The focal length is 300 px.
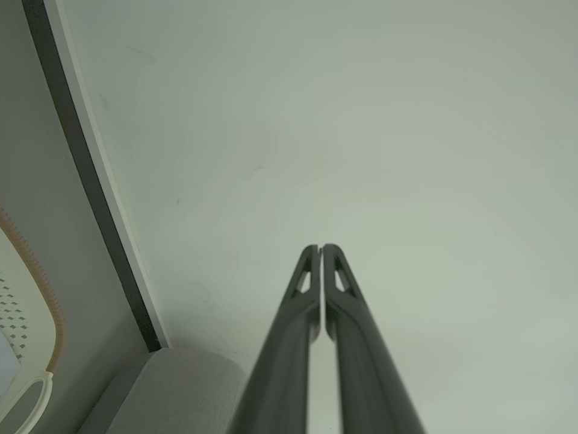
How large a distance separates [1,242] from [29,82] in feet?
1.078

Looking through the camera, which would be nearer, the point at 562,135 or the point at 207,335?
the point at 562,135

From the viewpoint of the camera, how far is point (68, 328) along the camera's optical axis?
1.961 feet

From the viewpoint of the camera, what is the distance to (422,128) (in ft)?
1.764

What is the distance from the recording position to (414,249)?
650 millimetres

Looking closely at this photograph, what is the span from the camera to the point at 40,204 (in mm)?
550

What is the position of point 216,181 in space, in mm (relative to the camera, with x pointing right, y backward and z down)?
(-147, -623, -73)

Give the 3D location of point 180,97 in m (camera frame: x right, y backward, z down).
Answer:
(-0.196, -0.558, -0.216)

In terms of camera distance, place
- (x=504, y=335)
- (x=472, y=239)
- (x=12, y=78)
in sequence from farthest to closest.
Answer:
(x=504, y=335), (x=472, y=239), (x=12, y=78)

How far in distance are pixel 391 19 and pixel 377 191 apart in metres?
0.300

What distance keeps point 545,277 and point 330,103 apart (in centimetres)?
65.6

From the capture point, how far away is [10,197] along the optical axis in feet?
1.625

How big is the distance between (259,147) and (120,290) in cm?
51.3

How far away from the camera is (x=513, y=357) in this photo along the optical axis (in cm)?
77.0

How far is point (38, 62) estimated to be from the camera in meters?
0.542

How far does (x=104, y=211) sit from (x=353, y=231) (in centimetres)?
54.7

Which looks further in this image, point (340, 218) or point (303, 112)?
point (340, 218)

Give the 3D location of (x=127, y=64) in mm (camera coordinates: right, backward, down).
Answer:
(-282, -542, -267)

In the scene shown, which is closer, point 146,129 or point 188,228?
point 146,129

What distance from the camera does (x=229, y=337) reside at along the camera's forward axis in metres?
0.823

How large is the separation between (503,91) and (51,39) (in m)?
0.793

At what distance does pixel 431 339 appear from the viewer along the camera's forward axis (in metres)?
0.765

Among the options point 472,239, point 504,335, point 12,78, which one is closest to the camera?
point 12,78
